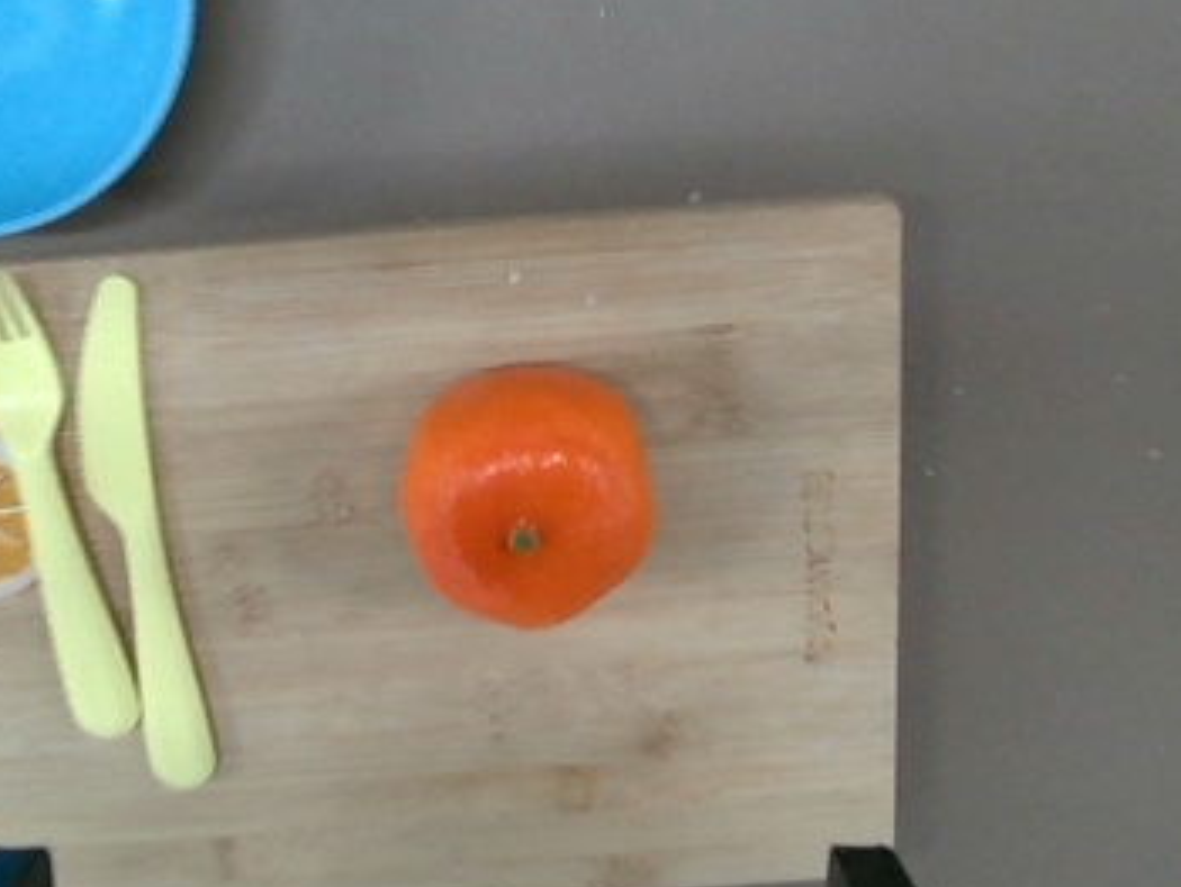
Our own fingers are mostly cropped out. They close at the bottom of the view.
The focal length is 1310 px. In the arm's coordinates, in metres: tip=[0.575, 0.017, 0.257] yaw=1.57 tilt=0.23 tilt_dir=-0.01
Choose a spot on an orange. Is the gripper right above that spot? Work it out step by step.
Orange: at (528, 477)
Going straight down, the gripper lands at: (493, 334)
Gap right in the picture: about 0.010 m
Gap up in the picture: about -0.024 m
Picture right, in the arm's axes = (cos(yaw), sin(yaw)) = (cos(1.57), sin(1.57)) = (0.001, 1.000)
Picture up, in the arm's axes = (-sin(yaw), cos(yaw)) = (-1.000, 0.001)
Move = gap right * picture right + gap up * picture up = 0.010 * (0.001, 1.000) + (-0.024) * (-1.000, 0.001) = (0.024, 0.010) m
Target = tip + move = (0.575, 0.017) + (0.024, 0.010) = (0.599, 0.027) m
Length of the move = sqrt(0.024^2 + 0.010^2) = 0.026 m
Lined up (within 0.02 m)? 0.026 >= 0.02, so no
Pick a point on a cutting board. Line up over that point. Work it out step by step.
Cutting board: at (693, 736)
Going straight down, the gripper lands at: (493, 334)
Gap right in the picture: about 0.064 m
Gap up in the picture: about -0.141 m
Picture right, in the arm's axes = (cos(yaw), sin(yaw)) = (cos(1.57), sin(1.57)) = (0.001, 1.000)
Picture up, in the arm's axes = (-sin(yaw), cos(yaw)) = (-1.000, 0.001)
Move = gap right * picture right + gap up * picture up = 0.064 * (0.001, 1.000) + (-0.141) * (-1.000, 0.001) = (0.141, 0.064) m
Target = tip + move = (0.575, 0.017) + (0.141, 0.064) = (0.716, 0.081) m
Length of the move = sqrt(0.141^2 + 0.064^2) = 0.155 m
Lined up before moving (within 0.02 m)? 0.155 >= 0.02, so no
